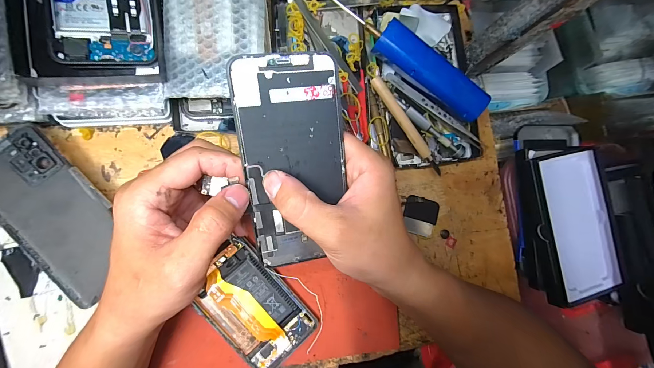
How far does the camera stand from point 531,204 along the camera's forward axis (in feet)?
1.051

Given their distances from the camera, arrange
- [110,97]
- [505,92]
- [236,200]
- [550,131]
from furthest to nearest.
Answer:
[505,92]
[550,131]
[110,97]
[236,200]

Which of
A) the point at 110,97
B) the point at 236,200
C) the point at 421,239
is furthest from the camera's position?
the point at 421,239

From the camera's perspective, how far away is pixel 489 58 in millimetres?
282

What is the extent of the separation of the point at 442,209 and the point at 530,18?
19.1 centimetres

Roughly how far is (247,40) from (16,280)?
29.6 centimetres

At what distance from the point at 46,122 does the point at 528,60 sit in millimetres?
624

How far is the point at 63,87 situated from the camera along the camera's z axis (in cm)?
22.7

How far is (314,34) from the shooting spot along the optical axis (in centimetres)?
28.6

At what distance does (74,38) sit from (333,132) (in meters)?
0.220

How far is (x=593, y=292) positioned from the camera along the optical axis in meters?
0.310

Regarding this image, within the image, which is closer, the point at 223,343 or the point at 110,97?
the point at 110,97

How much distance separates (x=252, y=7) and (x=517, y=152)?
33.8cm

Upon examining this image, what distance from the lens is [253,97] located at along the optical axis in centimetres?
17.5

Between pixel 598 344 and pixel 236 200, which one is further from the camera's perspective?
pixel 598 344

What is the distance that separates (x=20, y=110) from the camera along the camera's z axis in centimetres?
22.8

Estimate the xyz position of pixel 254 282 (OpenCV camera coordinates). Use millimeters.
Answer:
(-70, 95, 267)

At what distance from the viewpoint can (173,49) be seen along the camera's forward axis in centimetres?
24.3

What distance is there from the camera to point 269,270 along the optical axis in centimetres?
27.2

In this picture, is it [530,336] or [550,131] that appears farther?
[550,131]

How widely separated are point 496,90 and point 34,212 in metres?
0.583

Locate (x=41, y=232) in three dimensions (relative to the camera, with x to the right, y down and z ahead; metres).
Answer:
(-0.250, 0.043, 0.241)

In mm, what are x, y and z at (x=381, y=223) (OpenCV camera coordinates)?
(36, 26, 182)
